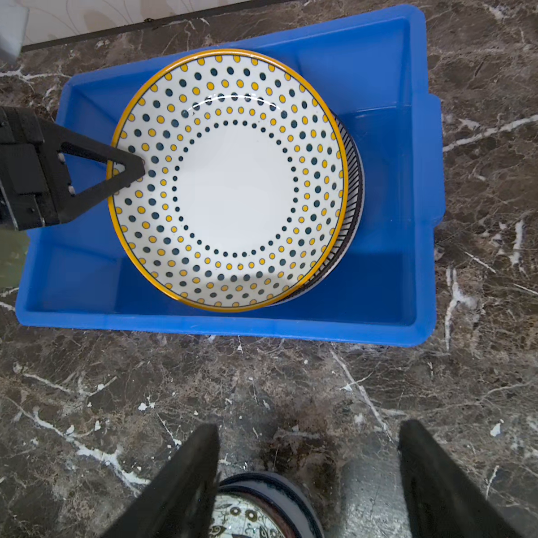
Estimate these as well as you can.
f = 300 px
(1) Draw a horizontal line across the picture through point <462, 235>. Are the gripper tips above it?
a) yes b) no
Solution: b
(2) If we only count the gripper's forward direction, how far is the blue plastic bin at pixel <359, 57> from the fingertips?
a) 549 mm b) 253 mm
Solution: b
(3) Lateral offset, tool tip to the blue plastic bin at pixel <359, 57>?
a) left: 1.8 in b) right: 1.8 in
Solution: b
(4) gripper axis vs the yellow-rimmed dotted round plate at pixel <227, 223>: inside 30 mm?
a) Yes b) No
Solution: b
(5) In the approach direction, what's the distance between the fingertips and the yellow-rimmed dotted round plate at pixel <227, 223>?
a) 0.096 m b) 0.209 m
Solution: b
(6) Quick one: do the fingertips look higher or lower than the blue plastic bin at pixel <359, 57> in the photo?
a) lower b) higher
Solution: a
